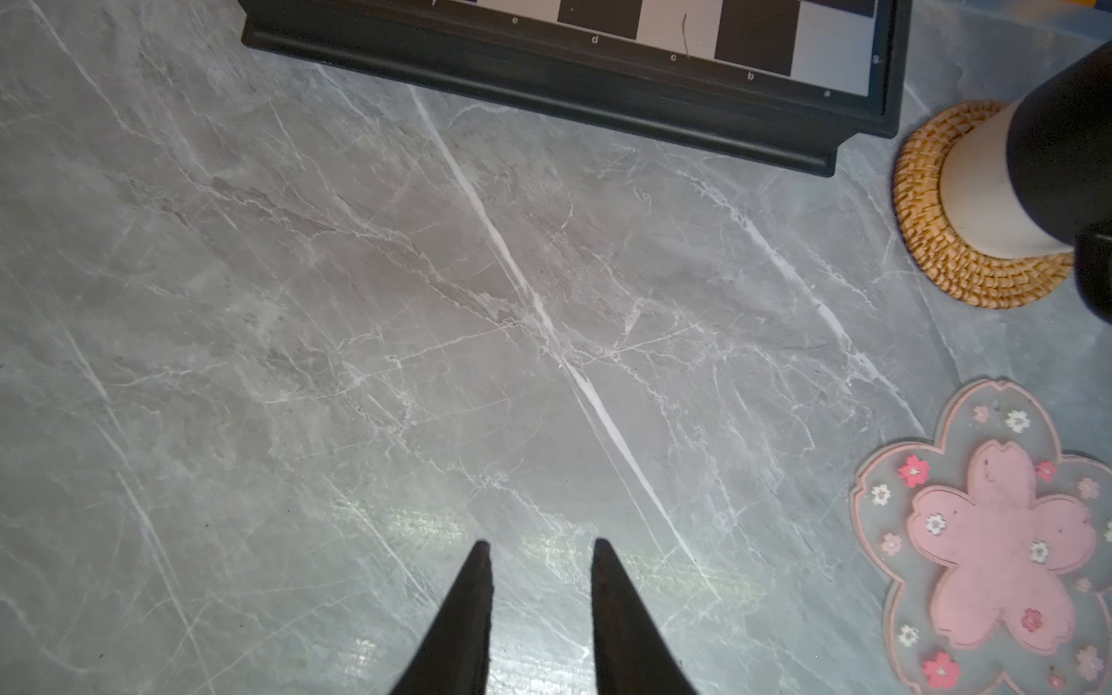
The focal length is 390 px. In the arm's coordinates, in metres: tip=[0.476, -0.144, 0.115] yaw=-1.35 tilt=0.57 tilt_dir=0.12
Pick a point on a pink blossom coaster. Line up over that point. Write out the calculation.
Pink blossom coaster: at (982, 512)
Going straight down, the gripper lands at: (525, 473)
Gap right in the picture ≈ 0.235 m
Gap up in the picture ≈ -0.023 m
Picture right, in the arm's axes = (cos(yaw), sin(yaw)) = (cos(-1.35), sin(-1.35)) = (0.219, -0.976)
Picture up, in the arm's axes = (-sin(yaw), cos(yaw)) = (0.976, 0.219)
Move = gap right × picture right + gap up × picture up = 0.235 × (0.219, -0.976) + (-0.023) × (0.976, 0.219) = (0.029, -0.234) m
New position = tip + move = (0.476, -0.144) + (0.029, -0.234) = (0.505, -0.378) m
Length of the move = √(0.029² + (-0.234)²) = 0.236 m
Lined up before the move (within 0.02 m)? 0.236 ≥ 0.02, so no
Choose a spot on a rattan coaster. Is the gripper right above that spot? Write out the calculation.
Rattan coaster: at (994, 283)
Going straight down, the gripper lands at: (525, 473)
Gap right in the picture ≈ 0.248 m
Gap up in the picture ≈ 0.088 m
Picture right, in the arm's axes = (cos(yaw), sin(yaw)) = (cos(-1.35), sin(-1.35)) = (0.219, -0.976)
Picture up, in the arm's axes = (-sin(yaw), cos(yaw)) = (0.976, 0.219)
Move = gap right × picture right + gap up × picture up = 0.248 × (0.219, -0.976) + 0.088 × (0.976, 0.219) = (0.140, -0.223) m
New position = tip + move = (0.476, -0.144) + (0.140, -0.223) = (0.616, -0.367) m
Length of the move = √(0.140² + (-0.223)²) = 0.263 m
Lined up (within 0.02 m)? 0.263 ≥ 0.02, so no
